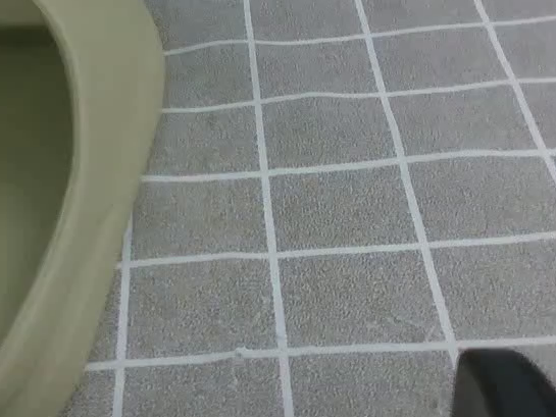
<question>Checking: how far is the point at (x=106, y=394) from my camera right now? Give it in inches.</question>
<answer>About 10.9 inches</answer>
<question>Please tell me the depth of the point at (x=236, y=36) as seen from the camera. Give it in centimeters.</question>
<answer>About 40.8 centimeters</answer>
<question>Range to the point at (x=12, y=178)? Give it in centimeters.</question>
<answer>About 31.9 centimeters</answer>
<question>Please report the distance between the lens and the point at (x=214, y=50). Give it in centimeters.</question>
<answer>About 40.2 centimeters</answer>
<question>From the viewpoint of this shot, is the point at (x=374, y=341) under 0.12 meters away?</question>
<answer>No</answer>
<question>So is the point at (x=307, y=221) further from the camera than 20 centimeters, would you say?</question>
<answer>Yes</answer>
